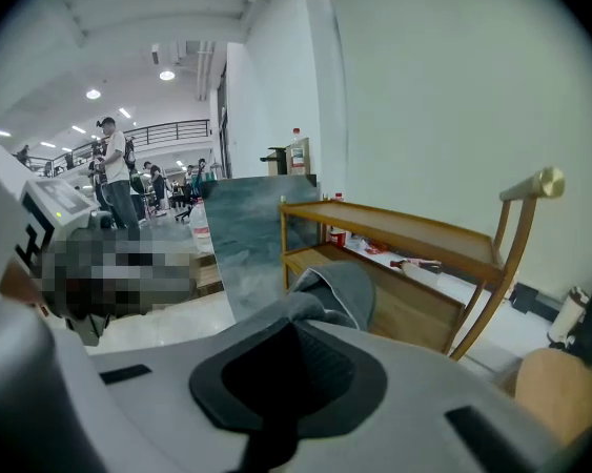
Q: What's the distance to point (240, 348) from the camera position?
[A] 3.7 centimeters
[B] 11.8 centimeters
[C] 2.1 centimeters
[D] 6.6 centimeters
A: [D]
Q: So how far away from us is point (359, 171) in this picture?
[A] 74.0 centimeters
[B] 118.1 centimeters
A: [A]
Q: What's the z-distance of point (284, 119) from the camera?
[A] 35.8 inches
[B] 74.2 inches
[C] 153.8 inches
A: [A]
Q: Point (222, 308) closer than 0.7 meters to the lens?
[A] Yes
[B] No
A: [B]
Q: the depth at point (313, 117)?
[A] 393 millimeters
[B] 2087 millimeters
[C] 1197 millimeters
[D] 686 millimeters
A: [D]
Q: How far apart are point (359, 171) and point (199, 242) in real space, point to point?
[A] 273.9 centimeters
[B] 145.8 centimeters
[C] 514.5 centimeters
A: [B]
